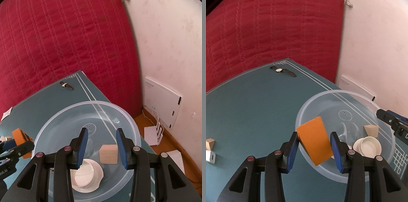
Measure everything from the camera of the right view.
distance camera to the wristwatch near [282, 71]: 40 centimeters.
viewer distance to point [234, 110]: 24 centimeters.
further back: the orange block near [315, 140] or the teal mat near [252, 108]: The teal mat.
point [273, 31] z-depth: 43 centimeters.
sensor-to-point [369, 69] distance: 61 centimeters.
point [318, 28] distance to camera: 54 centimeters.
distance point [343, 102] to the wristwatch near [282, 71]: 29 centimeters.
viewer distance to point [286, 108]: 25 centimeters.
